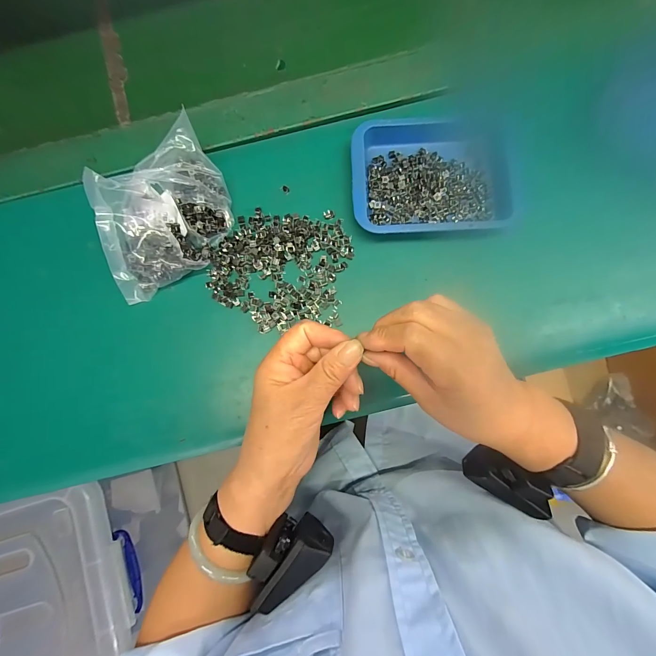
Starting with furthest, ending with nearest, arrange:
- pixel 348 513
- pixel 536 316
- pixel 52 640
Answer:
1. pixel 52 640
2. pixel 536 316
3. pixel 348 513

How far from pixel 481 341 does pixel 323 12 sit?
0.430 meters

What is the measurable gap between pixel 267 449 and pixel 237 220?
23.0 cm

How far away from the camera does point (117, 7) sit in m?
0.386

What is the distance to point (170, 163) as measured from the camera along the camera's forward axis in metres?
0.318

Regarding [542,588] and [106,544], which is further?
[106,544]

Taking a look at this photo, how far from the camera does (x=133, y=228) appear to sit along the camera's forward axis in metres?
0.294

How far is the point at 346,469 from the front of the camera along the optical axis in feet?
1.215

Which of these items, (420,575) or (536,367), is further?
(536,367)

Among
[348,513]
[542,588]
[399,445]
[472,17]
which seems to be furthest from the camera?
[472,17]

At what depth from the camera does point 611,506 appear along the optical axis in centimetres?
24.1

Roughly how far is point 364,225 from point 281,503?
0.247 meters

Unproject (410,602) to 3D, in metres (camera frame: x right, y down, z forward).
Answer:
(0.047, 0.157, 0.185)

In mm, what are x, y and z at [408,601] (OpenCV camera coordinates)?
(46, 157, 186)

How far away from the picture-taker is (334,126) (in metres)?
0.341

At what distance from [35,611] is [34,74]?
100.1cm

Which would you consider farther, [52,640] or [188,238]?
[52,640]

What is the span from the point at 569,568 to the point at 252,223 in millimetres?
362

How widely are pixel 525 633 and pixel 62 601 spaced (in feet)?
2.817

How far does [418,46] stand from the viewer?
350mm

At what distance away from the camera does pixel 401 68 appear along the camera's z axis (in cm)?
34.4

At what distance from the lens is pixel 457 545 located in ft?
0.755

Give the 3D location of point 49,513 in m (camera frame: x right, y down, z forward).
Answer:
(-0.570, 0.380, 0.661)
